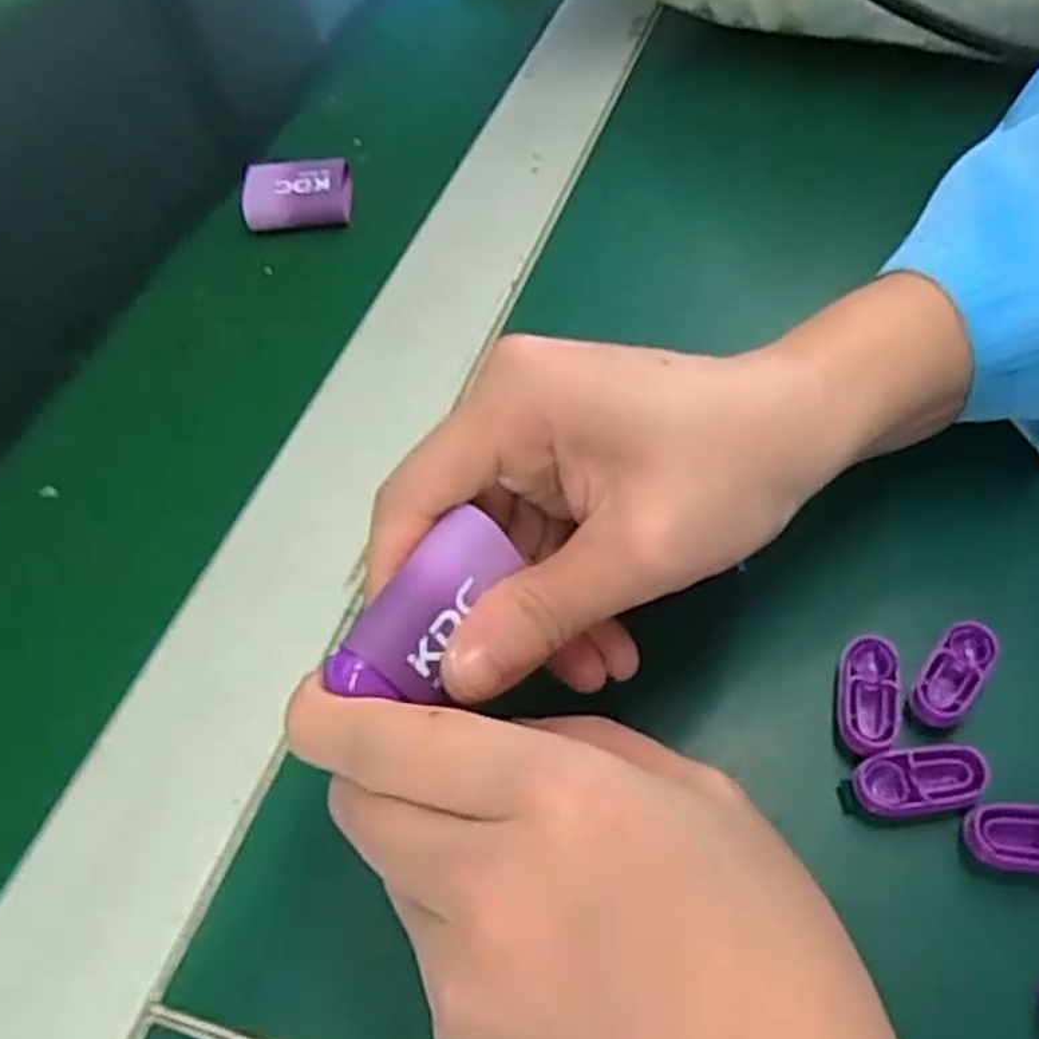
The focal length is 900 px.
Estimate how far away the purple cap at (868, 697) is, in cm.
25.3
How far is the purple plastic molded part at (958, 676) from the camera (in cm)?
25.8
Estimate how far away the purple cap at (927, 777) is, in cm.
23.9
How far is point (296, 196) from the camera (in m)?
0.382
